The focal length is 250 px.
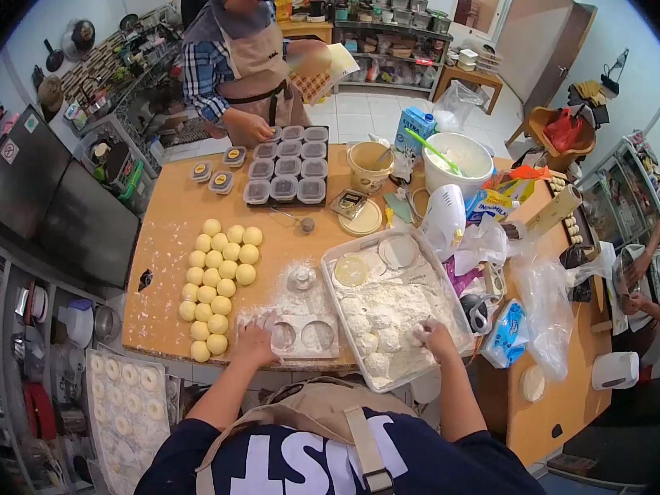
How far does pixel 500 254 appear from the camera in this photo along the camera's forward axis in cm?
56.4

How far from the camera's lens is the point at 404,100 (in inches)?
81.00

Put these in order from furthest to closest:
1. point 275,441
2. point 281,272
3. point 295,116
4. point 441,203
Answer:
point 295,116 > point 281,272 > point 441,203 > point 275,441

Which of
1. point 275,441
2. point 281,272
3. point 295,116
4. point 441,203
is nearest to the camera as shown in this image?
point 275,441

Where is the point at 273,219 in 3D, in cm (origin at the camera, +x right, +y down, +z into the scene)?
(-16.5, -8.3, 72.2)

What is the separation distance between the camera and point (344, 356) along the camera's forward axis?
0.573m

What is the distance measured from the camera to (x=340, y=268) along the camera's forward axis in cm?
63.5

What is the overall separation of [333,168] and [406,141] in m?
0.258

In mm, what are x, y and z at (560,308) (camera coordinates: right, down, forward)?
(758, 191, 556)

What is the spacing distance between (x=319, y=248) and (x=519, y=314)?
0.605 metres

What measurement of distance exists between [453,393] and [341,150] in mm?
763

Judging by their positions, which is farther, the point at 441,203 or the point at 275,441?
the point at 441,203

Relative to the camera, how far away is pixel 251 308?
623 millimetres

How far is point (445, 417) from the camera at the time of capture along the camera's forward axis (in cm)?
35.4

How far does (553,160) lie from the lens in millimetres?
1384

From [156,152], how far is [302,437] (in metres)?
2.222

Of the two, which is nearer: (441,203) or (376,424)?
(376,424)

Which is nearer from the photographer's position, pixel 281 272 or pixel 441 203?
pixel 441 203

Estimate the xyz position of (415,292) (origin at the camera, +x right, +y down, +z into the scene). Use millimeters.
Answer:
(224, 117, 628)

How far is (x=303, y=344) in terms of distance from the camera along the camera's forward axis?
0.584 meters

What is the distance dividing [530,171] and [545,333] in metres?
0.467

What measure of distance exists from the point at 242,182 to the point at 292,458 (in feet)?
2.597

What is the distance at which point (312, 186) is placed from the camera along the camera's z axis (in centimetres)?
72.4
